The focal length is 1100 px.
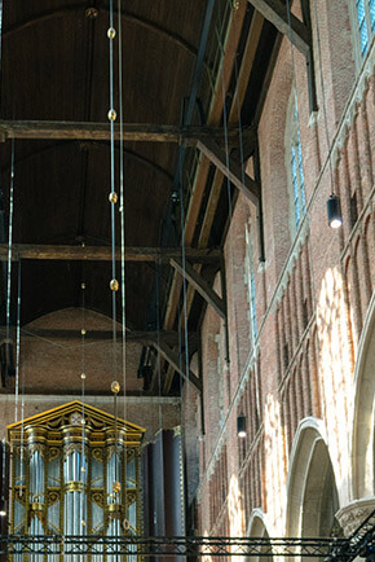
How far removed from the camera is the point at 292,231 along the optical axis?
71.3ft

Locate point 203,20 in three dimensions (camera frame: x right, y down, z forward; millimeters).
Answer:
(327, -5559, 24227)

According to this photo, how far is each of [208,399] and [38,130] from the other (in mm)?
10803

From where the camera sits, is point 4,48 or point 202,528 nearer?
point 4,48

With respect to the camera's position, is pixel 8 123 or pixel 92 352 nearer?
pixel 8 123

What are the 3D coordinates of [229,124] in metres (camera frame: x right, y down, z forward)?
(0.93, -3.49, 25.29)

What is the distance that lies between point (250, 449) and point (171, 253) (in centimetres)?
703

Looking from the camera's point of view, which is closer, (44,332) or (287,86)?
(287,86)

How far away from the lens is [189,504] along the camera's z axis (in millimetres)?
34494

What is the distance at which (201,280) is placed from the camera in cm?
2902

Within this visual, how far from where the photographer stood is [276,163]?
23617 millimetres

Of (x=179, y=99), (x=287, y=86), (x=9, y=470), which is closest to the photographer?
(x=287, y=86)

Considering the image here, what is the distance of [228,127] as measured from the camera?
82.6ft

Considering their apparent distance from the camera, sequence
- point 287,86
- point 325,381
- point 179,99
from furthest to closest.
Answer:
point 179,99 → point 287,86 → point 325,381

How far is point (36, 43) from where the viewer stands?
86.8 feet

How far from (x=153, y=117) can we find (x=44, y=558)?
13.2m

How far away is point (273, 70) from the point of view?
23.8m

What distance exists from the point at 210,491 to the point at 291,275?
10.8 m

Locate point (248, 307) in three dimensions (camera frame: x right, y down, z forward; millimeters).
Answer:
(1434, 629, 25863)

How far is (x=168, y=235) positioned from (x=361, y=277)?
14476 mm

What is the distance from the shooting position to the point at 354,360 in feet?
54.3

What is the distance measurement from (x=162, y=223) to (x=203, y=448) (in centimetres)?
666

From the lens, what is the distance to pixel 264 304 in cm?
2329
